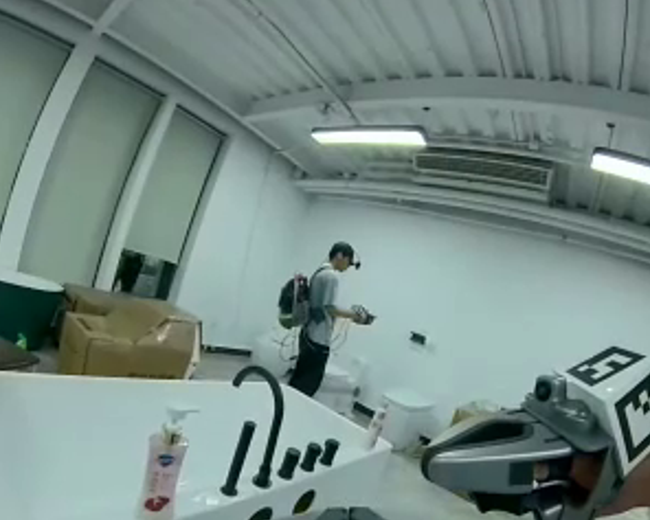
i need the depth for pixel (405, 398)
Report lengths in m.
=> Somewhere near 2.836 meters.
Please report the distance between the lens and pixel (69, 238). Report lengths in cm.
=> About 274.4 centimeters.
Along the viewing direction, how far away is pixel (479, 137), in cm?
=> Somewhere near 269.9 centimeters.
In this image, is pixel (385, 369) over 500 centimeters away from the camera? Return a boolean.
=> false
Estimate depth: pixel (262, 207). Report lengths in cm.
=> 420.0 centimeters from the camera.
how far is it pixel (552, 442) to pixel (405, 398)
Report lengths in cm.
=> That's roughly 297.6 centimeters.
